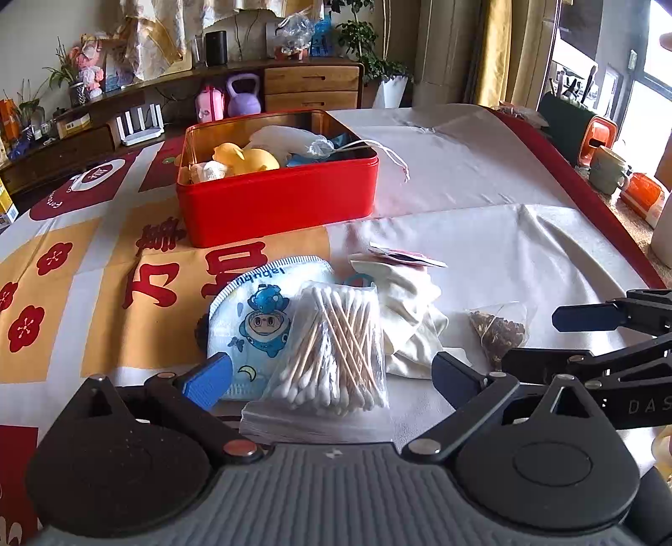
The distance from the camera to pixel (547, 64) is 108.0 centimetres.
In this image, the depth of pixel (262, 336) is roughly 17.8 centimetres.
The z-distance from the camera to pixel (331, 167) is 25.0 centimetres.
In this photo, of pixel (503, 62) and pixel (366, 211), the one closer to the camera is pixel (366, 211).
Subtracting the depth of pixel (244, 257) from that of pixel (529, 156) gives 17.1 centimetres.
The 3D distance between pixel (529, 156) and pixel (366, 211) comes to 35.1 centimetres.
